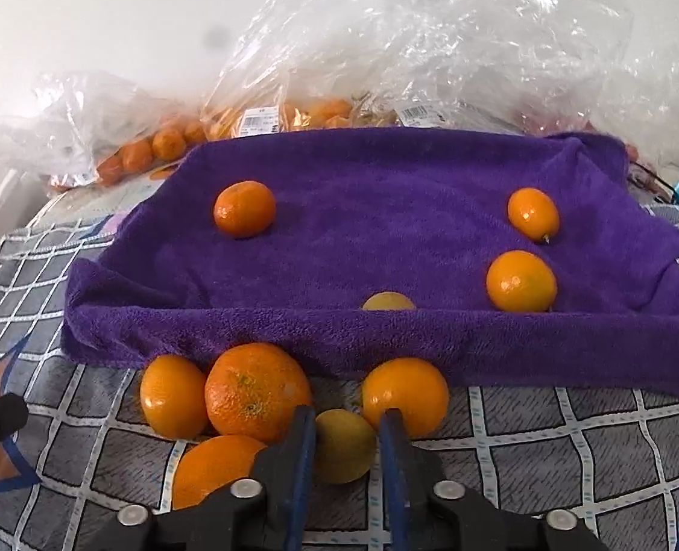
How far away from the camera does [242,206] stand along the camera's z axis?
0.22 m

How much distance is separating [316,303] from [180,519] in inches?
5.16

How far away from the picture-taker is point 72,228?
299mm

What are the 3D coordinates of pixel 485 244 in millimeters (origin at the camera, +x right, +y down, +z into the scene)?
(87, -20, 210)

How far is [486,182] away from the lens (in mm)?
264

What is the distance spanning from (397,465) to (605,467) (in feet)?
0.33

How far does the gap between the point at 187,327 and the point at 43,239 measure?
28.7 cm

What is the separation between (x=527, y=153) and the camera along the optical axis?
10.51 inches

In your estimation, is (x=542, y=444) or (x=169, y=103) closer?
(x=542, y=444)

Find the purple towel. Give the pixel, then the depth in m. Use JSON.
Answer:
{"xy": [377, 252], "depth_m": 0.212}

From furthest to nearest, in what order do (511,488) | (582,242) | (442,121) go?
(442,121)
(582,242)
(511,488)

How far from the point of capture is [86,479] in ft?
0.39

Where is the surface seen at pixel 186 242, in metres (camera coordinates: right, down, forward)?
(-0.100, -0.023, 0.230)

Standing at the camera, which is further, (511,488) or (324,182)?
(324,182)

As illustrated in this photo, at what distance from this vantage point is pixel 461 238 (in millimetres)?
216

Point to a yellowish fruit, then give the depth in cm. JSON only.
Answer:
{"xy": [344, 445], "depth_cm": 10.8}

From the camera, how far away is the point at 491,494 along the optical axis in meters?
0.11

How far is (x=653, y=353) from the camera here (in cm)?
12.0

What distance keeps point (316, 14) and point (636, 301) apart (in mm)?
372
